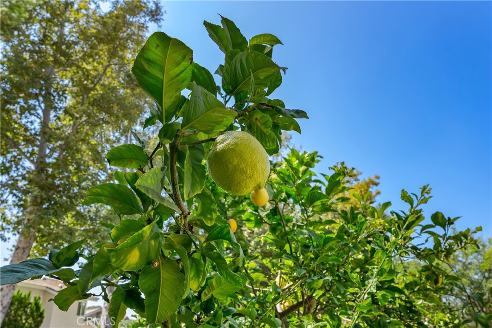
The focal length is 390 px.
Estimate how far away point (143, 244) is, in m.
0.402
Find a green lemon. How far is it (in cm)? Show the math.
Location: (238, 163)
Endpoints: (218, 137), (259, 188)
Span in the image = sqrt((259 - 218)^2 + (188 - 137)^2) = 65 px
Real span ≈ 8.2 cm
Distance from the camera = focal length * real span / span in the image = 390 * 8.2 / 65 = 49.2 cm
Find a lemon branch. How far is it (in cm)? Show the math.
Location: (175, 178)
Endpoints: (176, 133), (185, 228)
Span in the image = sqrt((185 - 176)^2 + (228 - 133)^2) = 95 px
Real span ≈ 10.9 cm
Distance from the camera = focal length * real span / span in the image = 390 * 10.9 / 95 = 44.7 cm
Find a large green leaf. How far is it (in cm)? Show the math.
Location: (164, 71)
Endpoints: (162, 32), (166, 121)
Span in the image = sqrt((166 - 162)^2 + (121 - 32)^2) = 89 px
Real span ≈ 10.3 cm
Distance from the camera = focal length * real span / span in the image = 390 * 10.3 / 89 = 45.1 cm
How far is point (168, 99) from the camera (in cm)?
45.4
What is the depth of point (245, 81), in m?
0.478
